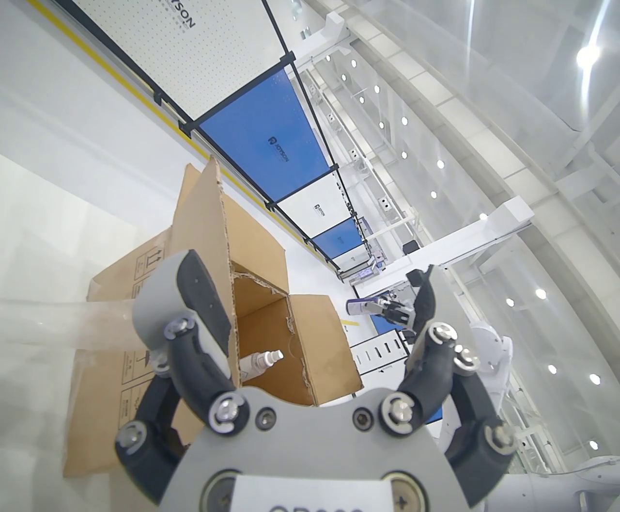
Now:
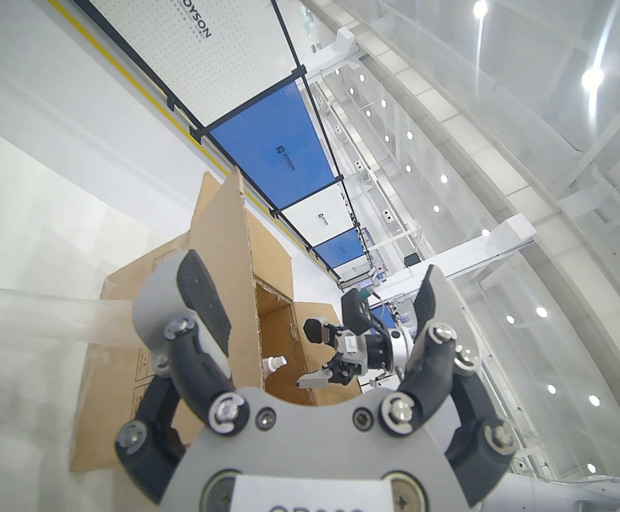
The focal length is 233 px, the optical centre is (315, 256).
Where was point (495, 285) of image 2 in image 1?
[494, 269]
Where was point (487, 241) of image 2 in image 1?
[485, 225]
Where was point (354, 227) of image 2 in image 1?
[352, 216]
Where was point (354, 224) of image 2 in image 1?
[351, 213]
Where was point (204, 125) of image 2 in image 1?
[193, 118]
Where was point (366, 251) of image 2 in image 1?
[364, 240]
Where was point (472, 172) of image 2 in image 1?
[468, 156]
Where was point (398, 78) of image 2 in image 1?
[391, 62]
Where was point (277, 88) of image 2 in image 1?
[265, 77]
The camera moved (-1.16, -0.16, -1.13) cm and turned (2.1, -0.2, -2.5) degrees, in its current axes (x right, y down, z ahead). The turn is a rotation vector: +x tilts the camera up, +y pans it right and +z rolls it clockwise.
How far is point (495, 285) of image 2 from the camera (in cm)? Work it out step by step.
Same point in image 1: (494, 269)
Lens distortion: small
With the camera's turn undone = (494, 269) rotated by (-2.1, 0.2, 2.5) degrees = (495, 286)
Parallax in y = 286 - 285 = 1 px, too small to triangulate
Estimated depth ≈ 741.2 cm
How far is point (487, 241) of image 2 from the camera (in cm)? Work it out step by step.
Same point in image 1: (485, 225)
Lens distortion: small
With the camera's turn undone = (485, 225) rotated by (-2.1, 0.2, 2.5) degrees = (487, 241)
Parallax in x = 487 - 487 = 0 px, too small to triangulate
Estimated depth ≈ 624.1 cm
